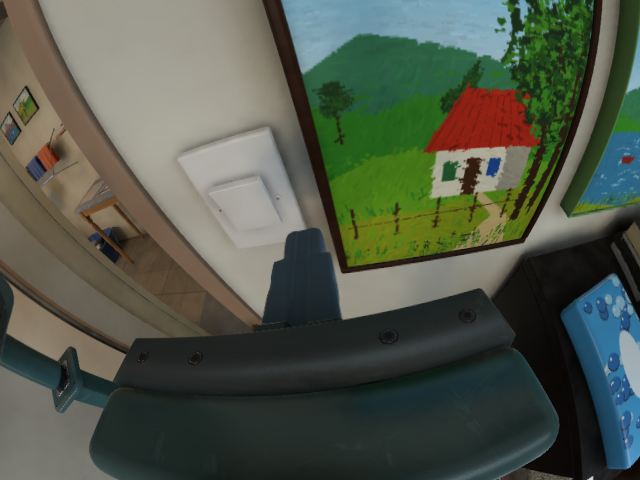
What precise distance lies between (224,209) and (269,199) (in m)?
0.041

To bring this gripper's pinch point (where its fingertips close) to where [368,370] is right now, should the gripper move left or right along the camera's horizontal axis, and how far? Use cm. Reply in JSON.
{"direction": "right", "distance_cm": 1.8}

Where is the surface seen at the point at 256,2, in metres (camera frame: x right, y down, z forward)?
(-0.036, -0.134, 0.101)

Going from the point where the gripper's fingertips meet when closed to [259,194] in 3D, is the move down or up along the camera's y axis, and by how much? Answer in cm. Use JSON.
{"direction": "up", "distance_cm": 3.8}

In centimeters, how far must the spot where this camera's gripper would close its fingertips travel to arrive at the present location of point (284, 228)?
9.1

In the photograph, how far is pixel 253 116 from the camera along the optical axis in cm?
16.2

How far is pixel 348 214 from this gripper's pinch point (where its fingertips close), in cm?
7.0

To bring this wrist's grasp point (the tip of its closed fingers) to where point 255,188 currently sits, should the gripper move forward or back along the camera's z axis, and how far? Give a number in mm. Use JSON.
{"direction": "forward", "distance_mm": 36}

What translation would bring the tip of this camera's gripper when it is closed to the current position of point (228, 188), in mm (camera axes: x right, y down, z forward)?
(-61, -41, 33)

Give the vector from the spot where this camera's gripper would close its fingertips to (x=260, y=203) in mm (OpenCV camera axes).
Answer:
(-40, -32, 53)

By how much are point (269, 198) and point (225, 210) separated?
0.135 feet

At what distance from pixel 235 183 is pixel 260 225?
5.2 cm

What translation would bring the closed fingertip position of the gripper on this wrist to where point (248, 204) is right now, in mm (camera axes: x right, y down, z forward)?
(-50, -31, 53)

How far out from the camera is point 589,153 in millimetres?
156

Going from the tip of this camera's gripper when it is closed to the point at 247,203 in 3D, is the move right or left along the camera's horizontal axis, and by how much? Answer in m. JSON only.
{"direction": "left", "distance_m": 0.051}

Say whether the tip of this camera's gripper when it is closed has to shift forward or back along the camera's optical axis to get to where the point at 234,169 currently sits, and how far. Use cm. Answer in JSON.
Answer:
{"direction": "forward", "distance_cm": 3.2}

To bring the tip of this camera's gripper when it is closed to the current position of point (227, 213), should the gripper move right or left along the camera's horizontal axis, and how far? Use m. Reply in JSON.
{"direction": "left", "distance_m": 0.071}

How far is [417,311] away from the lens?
0.062 meters

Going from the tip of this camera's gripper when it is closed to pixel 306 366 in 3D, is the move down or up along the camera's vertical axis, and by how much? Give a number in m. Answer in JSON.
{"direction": "down", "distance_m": 0.026}

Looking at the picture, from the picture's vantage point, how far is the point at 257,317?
0.419 meters
